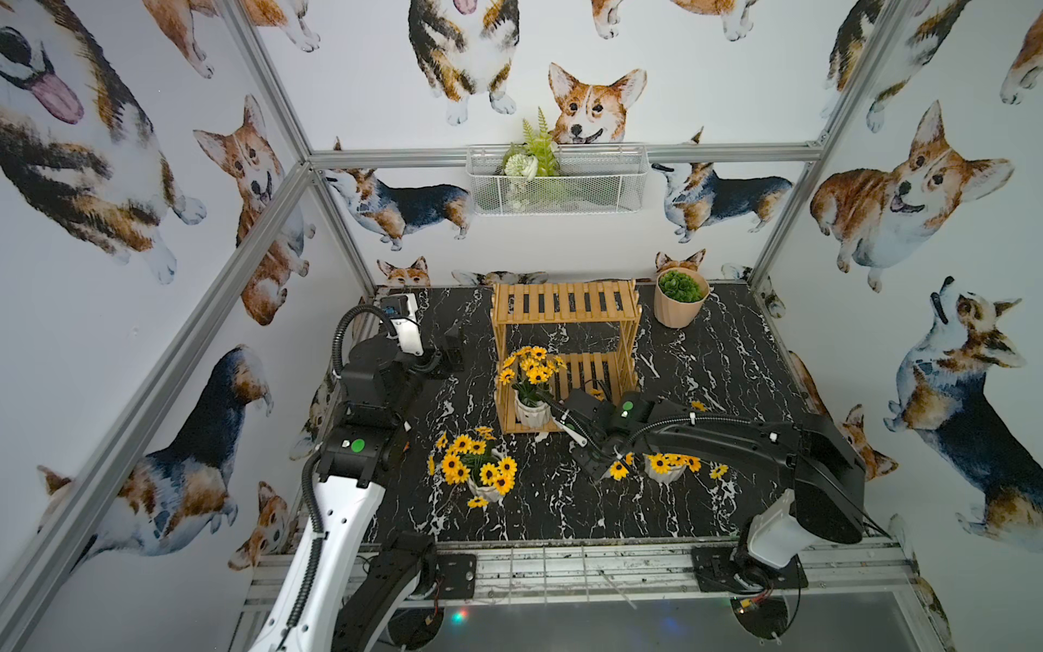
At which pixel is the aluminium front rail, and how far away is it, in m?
(500, 574), 0.764 m
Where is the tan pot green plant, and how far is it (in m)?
(680, 293), 1.064 m
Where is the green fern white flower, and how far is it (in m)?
(535, 157), 0.834 m
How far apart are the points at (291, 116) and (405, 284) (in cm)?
53.1
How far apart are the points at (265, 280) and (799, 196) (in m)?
1.237
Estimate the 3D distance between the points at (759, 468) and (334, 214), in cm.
106.6
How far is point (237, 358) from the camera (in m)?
0.719
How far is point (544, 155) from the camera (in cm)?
83.5
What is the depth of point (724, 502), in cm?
84.3
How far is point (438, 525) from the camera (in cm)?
81.5
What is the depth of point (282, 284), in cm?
85.0
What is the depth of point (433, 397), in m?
1.000
